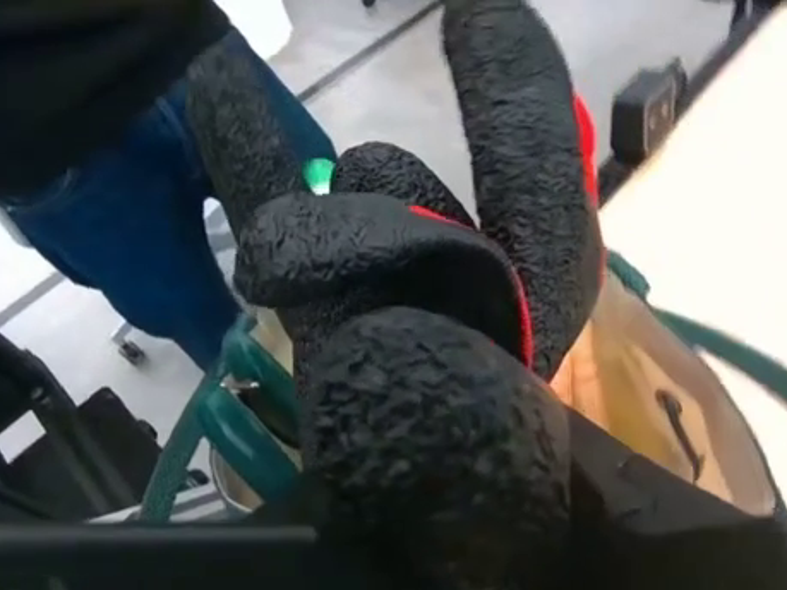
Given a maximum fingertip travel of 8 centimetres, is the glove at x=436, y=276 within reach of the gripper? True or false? True
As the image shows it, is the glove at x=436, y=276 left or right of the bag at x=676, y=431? left
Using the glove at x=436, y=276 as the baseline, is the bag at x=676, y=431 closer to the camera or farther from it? farther
